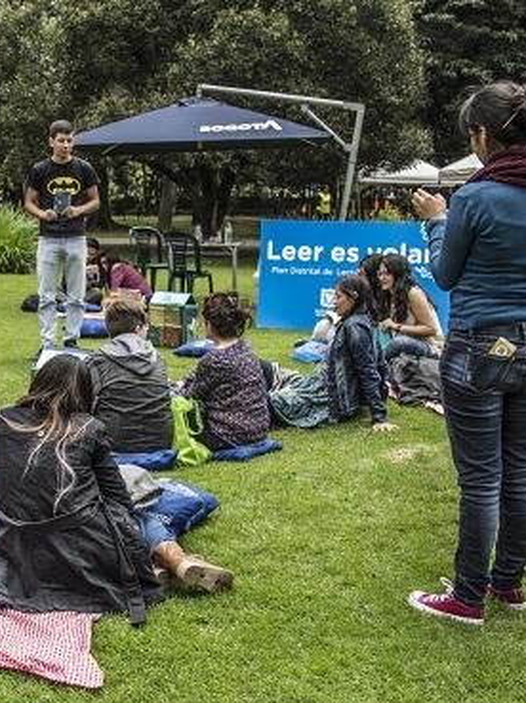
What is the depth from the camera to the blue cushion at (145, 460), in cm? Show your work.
Edges: (117, 462), (176, 457)
Physical size parallel to the image plane ≈ 33.5 cm
Apparent size = √((176 − 117)² + (462 − 457)²) = 59 px
Focal length ≈ 1090 px
Distance from the camera = focal length × physical size / apparent size = 1090 × 33.5 / 59 = 618.9 cm
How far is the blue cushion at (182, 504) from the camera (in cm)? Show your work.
Edges: (160, 479), (208, 519)
Physical size parallel to the image plane ≈ 28.7 cm
Apparent size = √((208 − 160)² + (519 − 479)²) = 62 px
Distance from the camera = focal length × physical size / apparent size = 1090 × 28.7 / 62 = 504.6 cm
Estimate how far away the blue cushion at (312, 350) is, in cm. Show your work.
Edges: (292, 352), (327, 352)
Physical size parallel to the image plane ≈ 30.6 cm
Apparent size = 327 − 292 = 35 px
Distance from the camera = focal length × physical size / apparent size = 1090 × 30.6 / 35 = 953.0 cm
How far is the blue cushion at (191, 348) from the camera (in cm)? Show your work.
Edges: (173, 352), (214, 347)
Physical size parallel to the image plane ≈ 37.5 cm
Apparent size = √((214 − 173)² + (352 − 347)²) = 41 px
Distance from the camera = focal length × physical size / apparent size = 1090 × 37.5 / 41 = 997.0 cm
